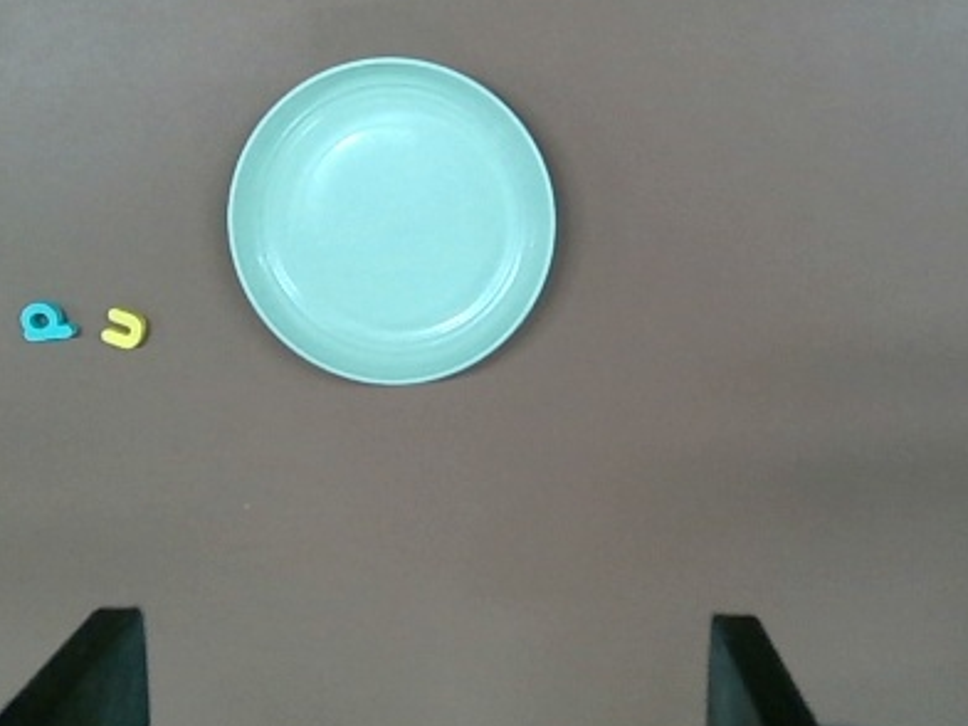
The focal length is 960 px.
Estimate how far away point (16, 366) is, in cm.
62.3
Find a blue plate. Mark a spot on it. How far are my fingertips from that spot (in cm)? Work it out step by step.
Where the fingertips would meet: pixel (437, 635), depth ≈ 16.4 cm
Blue plate: pixel (391, 196), depth ≈ 59.5 cm
Ahead = object depth - fingertip depth = 59.5 - 16.4 = 43.1 cm
Right of the fingertips ≈ -5.7 cm
Down from the fingertips ≈ -11.7 cm
Straight-line distance = √(ahead² + right² + down²) = √(43.1² + (-5.7)² + (-11.7)²) = 45.0 cm
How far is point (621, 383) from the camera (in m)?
0.62
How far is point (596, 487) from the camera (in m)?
0.63
